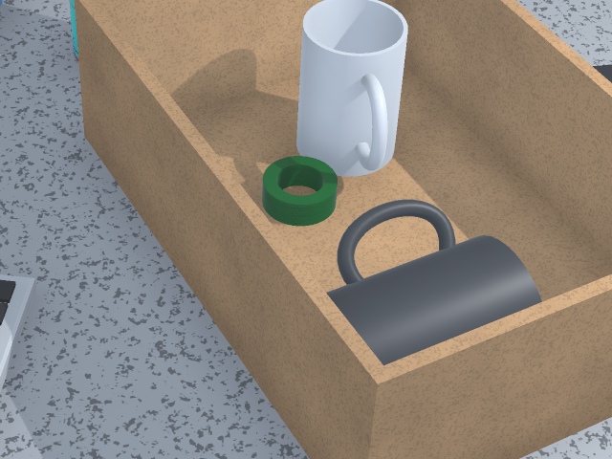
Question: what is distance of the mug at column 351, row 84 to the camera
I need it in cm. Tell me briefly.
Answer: Maybe 92.7 cm.

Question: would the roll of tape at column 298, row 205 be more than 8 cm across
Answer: No

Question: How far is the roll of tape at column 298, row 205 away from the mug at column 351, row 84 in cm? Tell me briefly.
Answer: Just about 8.6 cm.

